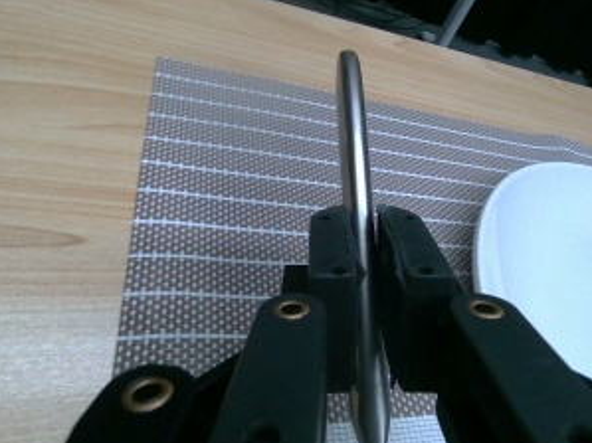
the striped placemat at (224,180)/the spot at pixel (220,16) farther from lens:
spot at pixel (220,16)
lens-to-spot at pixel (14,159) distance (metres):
0.14
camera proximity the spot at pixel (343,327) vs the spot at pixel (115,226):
spot at pixel (343,327)
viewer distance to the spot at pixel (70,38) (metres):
0.18
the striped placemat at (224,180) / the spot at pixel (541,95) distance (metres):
0.25
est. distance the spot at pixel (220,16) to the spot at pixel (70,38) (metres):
0.08
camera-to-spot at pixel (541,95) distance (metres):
0.29
